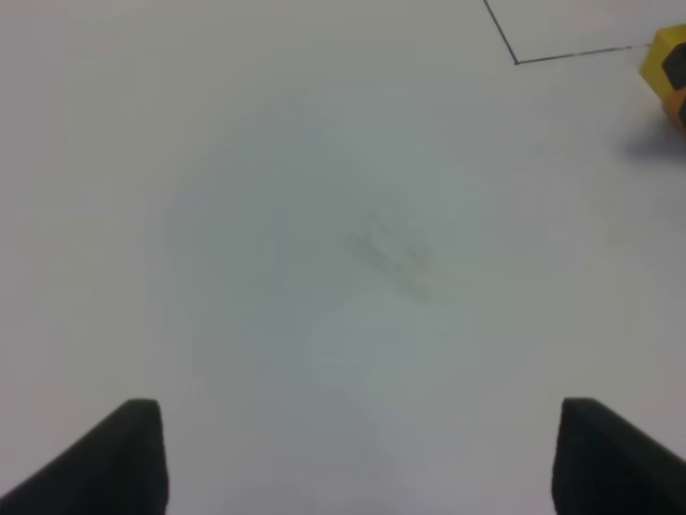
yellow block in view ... Yes
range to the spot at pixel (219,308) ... 387 mm
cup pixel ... Not in this picture
